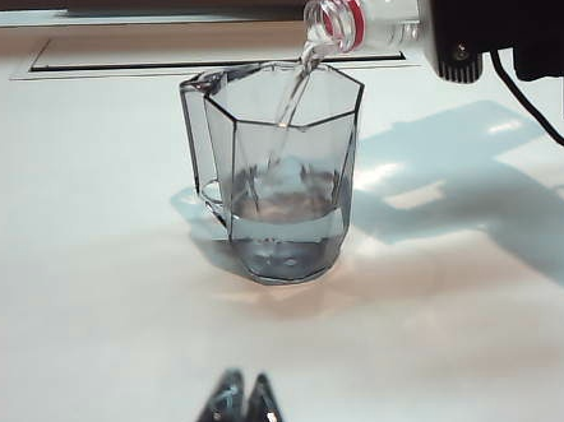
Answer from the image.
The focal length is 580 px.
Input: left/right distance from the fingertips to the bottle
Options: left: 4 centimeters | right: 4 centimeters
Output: right: 4 centimeters
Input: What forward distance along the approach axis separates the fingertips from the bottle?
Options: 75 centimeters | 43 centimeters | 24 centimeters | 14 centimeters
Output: 24 centimeters
